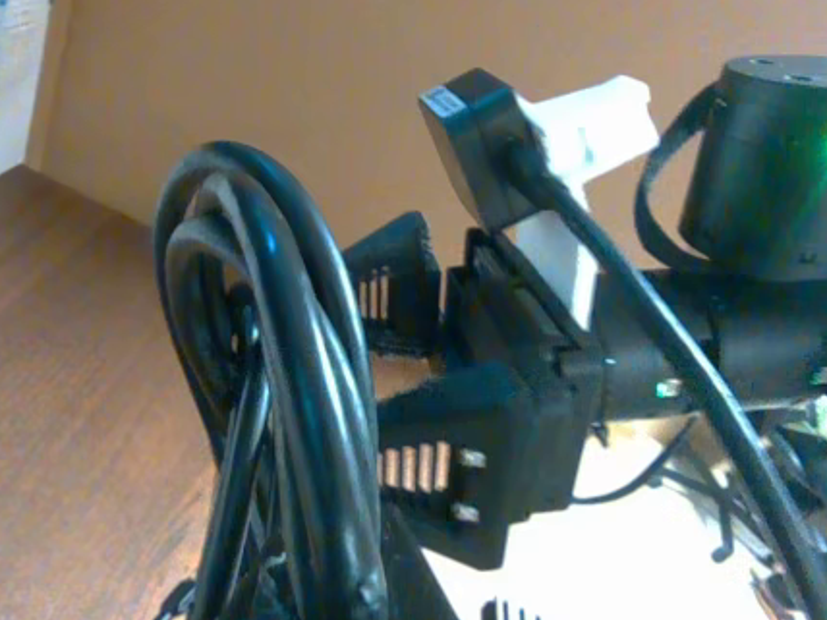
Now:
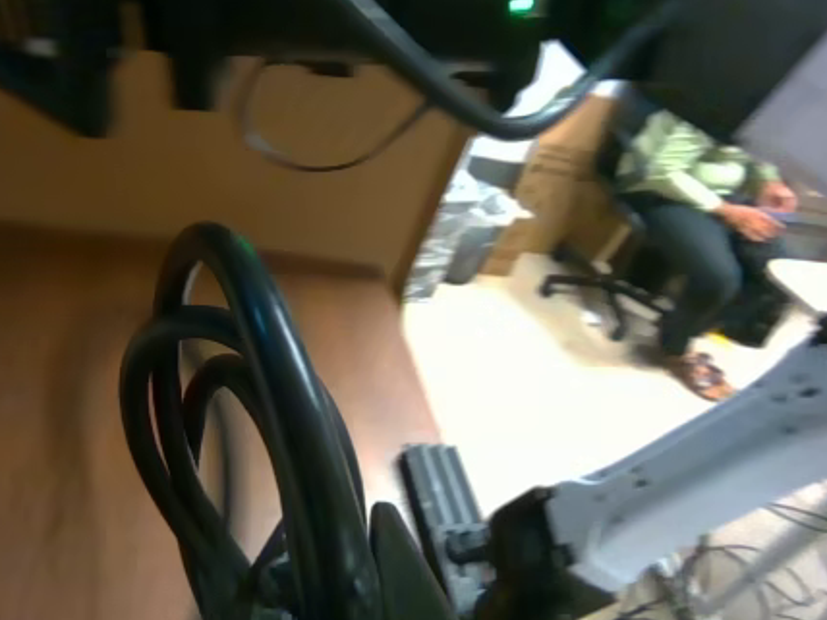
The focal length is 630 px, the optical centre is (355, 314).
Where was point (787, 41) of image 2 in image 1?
moved
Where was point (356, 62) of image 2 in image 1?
moved
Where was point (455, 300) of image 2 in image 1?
hidden
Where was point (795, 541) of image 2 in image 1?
out of view
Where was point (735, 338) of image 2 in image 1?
out of view
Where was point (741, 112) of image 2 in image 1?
moved
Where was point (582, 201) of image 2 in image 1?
hidden
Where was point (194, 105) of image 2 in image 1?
moved
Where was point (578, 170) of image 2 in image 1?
hidden
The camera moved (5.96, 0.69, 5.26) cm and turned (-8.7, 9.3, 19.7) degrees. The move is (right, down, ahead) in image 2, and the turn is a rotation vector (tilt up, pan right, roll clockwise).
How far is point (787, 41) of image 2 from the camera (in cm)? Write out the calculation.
Same point in image 1: it moved, so can't triangulate
Depth by eye ~ 20.8 cm
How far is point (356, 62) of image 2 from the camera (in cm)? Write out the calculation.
Same point in image 1: it moved, so can't triangulate
Depth by eye ~ 21.5 cm
